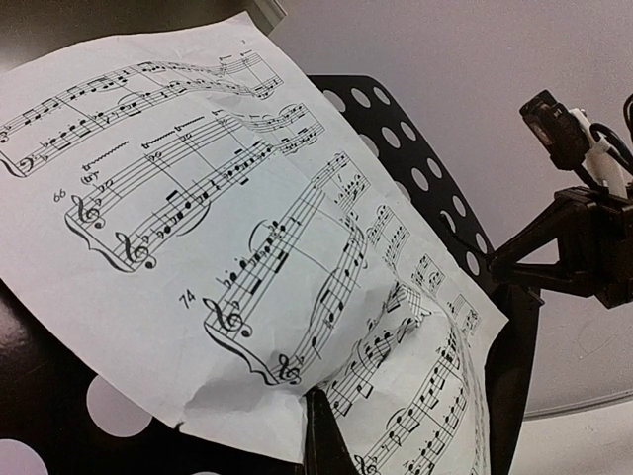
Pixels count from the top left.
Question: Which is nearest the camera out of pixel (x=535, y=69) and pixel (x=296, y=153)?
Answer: pixel (x=296, y=153)

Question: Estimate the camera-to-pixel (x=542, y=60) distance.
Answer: 0.358 m

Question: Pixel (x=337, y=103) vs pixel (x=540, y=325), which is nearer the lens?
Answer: pixel (x=337, y=103)

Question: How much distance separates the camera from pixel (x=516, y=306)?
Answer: 0.238 m

